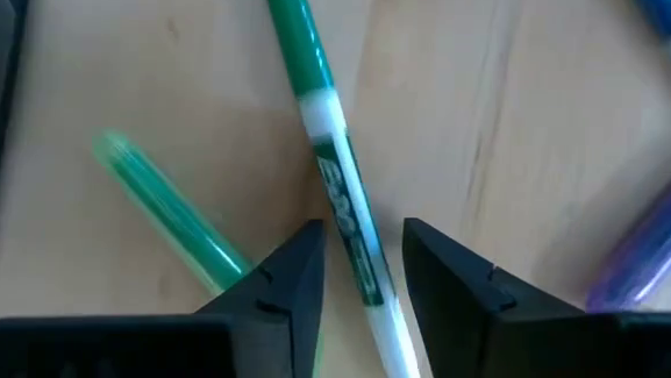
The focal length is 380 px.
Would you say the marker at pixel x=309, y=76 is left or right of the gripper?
left
